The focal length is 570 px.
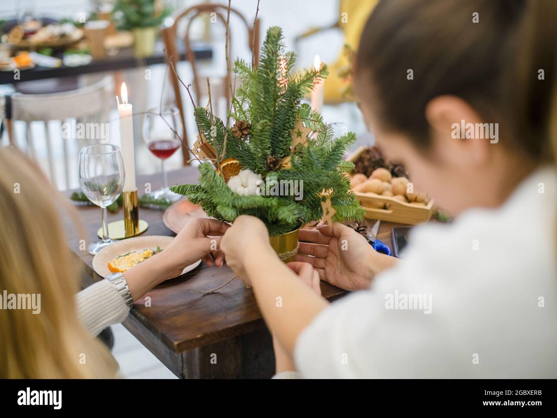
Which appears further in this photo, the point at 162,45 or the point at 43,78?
the point at 162,45

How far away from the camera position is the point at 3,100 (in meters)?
2.13

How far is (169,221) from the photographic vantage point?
132cm

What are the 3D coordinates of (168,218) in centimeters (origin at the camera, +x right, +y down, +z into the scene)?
(-26, 2, 133)

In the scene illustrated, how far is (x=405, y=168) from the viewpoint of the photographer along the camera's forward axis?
1512 mm

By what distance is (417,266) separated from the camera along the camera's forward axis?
66 centimetres

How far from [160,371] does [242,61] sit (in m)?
1.40

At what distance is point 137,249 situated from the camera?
3.96ft

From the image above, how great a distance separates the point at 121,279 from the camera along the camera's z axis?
3.28ft

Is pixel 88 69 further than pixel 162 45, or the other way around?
pixel 162 45

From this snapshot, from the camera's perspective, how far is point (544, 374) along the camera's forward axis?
0.68m

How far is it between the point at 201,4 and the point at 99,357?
1981 mm

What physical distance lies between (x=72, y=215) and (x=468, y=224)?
520mm

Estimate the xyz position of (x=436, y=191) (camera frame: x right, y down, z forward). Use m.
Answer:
(0.21, -0.02, 0.75)

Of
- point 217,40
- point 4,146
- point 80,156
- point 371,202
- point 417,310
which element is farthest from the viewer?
point 217,40

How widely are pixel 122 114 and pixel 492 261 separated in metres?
0.87

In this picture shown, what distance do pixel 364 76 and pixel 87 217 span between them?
87 centimetres

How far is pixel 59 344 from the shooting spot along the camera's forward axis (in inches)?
30.0

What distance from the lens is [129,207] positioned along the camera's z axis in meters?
1.27

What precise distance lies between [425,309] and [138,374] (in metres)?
1.60

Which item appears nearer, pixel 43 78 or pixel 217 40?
pixel 43 78

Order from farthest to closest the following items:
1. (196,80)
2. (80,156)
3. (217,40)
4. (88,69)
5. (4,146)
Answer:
(217,40) → (88,69) → (196,80) → (80,156) → (4,146)

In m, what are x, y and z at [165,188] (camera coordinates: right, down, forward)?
(-0.30, -0.06, 1.55)
